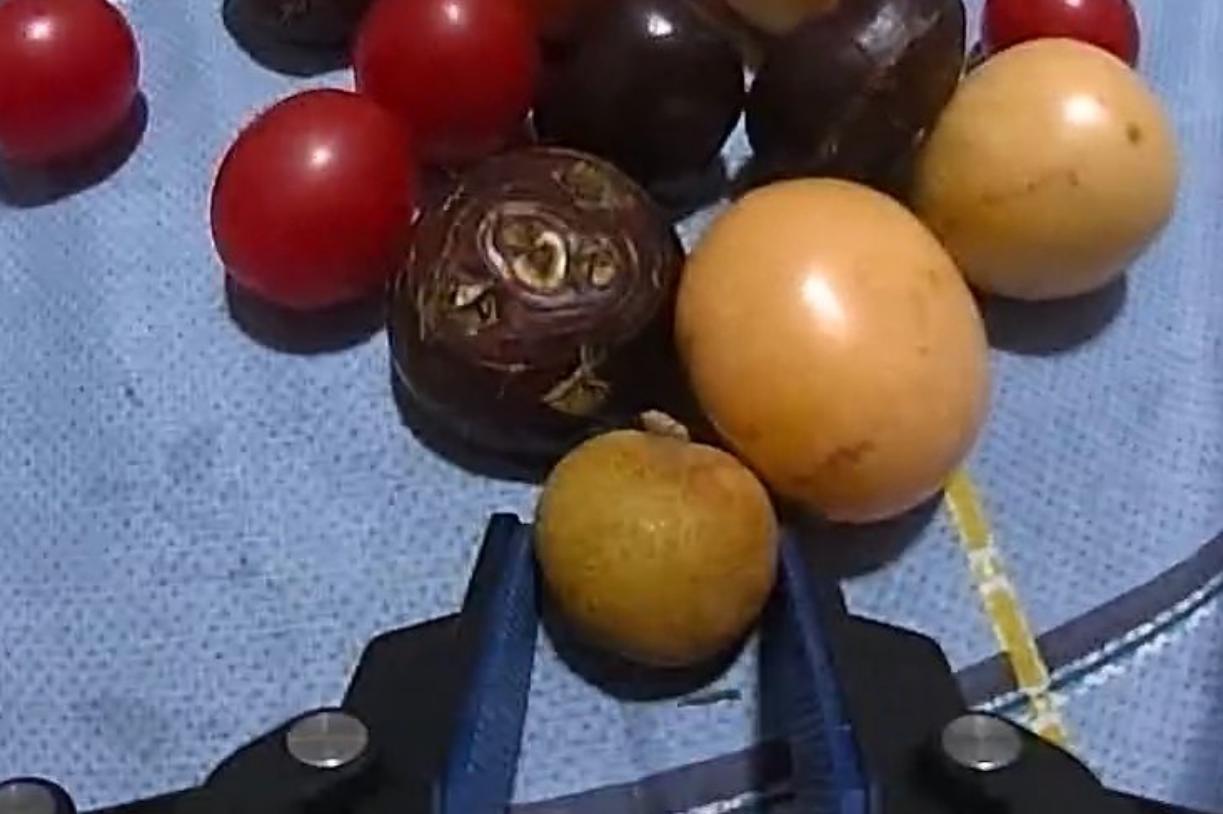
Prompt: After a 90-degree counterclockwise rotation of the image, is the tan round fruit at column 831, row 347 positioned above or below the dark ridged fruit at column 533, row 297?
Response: above

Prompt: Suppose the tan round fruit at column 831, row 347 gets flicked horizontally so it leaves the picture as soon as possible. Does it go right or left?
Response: right

